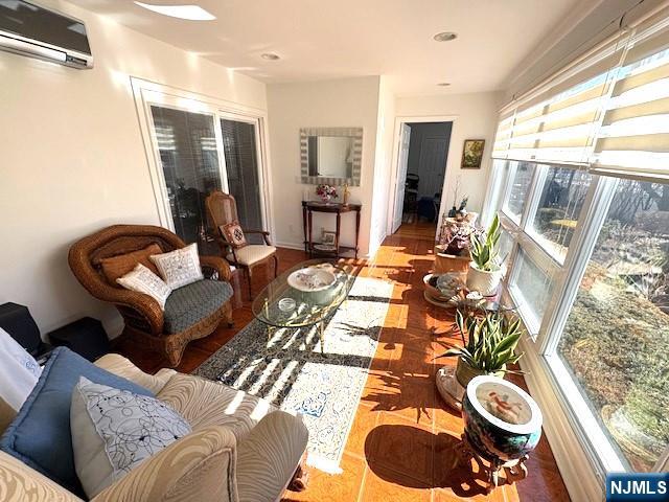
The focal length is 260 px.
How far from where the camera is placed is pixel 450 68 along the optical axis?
2.71 meters

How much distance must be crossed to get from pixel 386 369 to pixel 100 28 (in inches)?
125

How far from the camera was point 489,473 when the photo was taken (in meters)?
1.20

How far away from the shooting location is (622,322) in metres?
1.18

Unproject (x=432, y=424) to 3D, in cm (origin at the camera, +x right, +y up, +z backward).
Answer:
(56, -100, -150)

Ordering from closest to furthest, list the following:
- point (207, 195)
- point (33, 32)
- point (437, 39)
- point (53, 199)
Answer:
point (33, 32) → point (53, 199) → point (437, 39) → point (207, 195)

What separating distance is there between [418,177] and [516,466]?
6364 mm

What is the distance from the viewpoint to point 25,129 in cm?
157

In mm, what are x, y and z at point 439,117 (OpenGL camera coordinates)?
(1612, 2045, -3975)

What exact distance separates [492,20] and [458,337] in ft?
7.73

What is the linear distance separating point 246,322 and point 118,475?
5.86 ft

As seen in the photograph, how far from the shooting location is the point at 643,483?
91 centimetres

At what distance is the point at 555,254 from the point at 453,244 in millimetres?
910

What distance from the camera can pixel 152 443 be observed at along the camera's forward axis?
2.27 feet

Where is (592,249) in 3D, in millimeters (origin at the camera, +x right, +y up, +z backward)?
(1400, 9, -1407)

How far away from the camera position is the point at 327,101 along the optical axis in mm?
3379

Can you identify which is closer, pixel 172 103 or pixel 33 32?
pixel 33 32

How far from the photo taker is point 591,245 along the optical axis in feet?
4.61

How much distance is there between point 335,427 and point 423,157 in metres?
6.53

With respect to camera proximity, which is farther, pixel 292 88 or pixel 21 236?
pixel 292 88

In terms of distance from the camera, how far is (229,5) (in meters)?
1.65

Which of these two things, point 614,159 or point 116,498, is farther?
point 614,159

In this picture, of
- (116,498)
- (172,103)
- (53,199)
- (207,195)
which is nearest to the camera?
(116,498)
